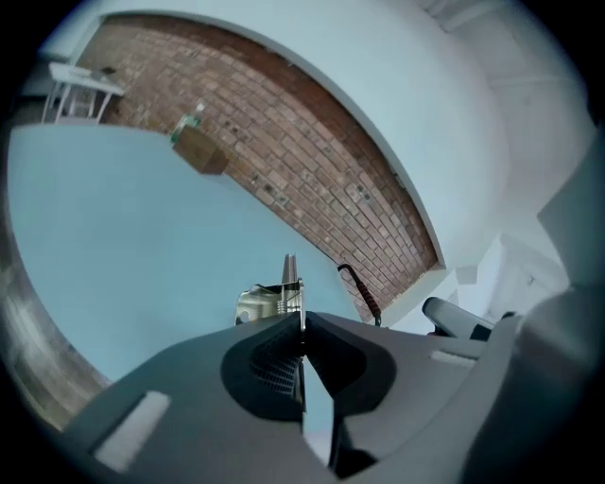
How much further from the lens than pixel <272, 142> is pixel <387, 285>? In inches, please. No need to be exact.

19 inches

How far away does pixel <193, 176> sit from the point where this was shot? In inches, please. No need to be exact.

16 inches

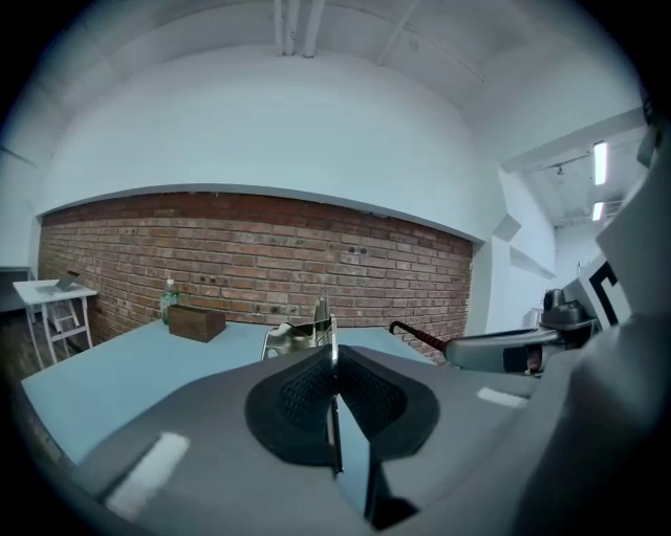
How much further from the lens than pixel <199, 258> is pixel <445, 313>? In inches, please. No need to be exact.

14 inches

How far away does pixel <256, 200> sit from the point where this was shot? In inches, please. No need to be exact.

30 inches

